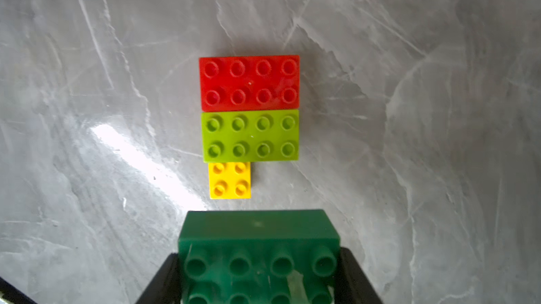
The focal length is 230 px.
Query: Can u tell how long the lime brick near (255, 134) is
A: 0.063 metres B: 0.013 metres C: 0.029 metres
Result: A
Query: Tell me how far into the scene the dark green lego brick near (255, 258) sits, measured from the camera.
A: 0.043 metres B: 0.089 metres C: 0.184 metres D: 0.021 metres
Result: B
